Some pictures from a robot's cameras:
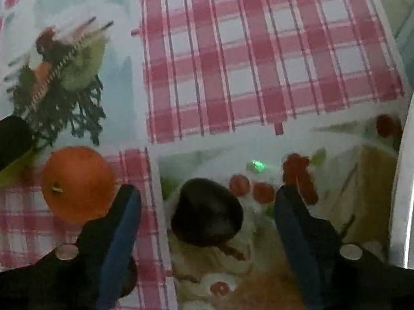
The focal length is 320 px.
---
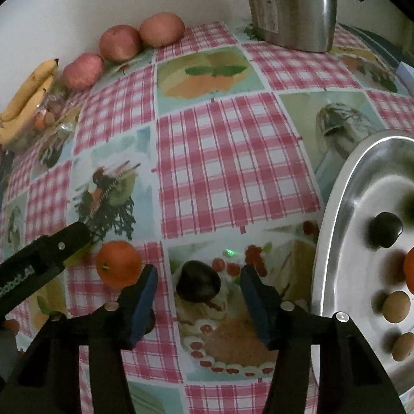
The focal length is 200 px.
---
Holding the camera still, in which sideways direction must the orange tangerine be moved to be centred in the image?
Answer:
right
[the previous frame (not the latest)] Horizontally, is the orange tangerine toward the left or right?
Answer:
left
